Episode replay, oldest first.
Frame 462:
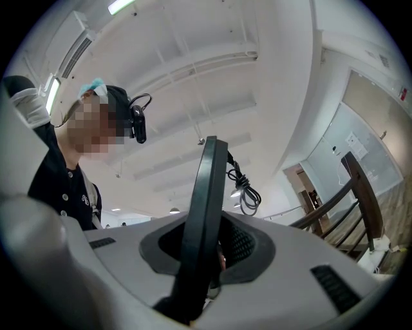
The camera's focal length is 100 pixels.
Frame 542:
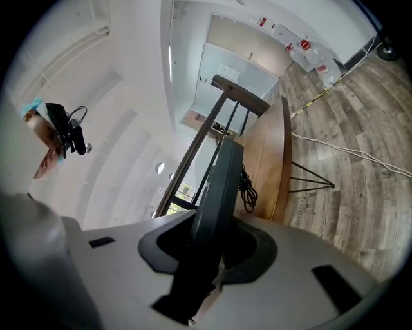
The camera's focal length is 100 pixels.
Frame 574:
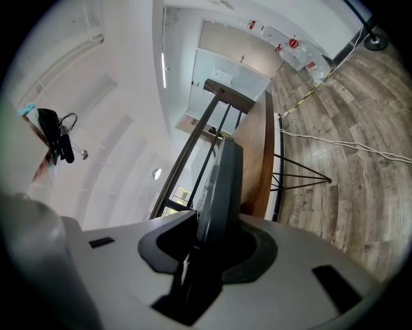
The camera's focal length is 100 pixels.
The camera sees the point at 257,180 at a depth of 15 centimeters.
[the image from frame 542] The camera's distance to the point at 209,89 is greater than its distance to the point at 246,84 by 69 centimeters.
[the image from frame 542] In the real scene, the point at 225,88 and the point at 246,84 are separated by 201 centimeters, point to point.
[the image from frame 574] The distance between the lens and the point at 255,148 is 20 centimeters.
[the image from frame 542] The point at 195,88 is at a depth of 324 centimeters.
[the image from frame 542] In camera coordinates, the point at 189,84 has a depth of 308 centimeters.
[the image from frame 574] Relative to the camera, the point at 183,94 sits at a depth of 337 centimeters.
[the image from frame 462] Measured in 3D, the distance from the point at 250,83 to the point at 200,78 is 126 centimeters.
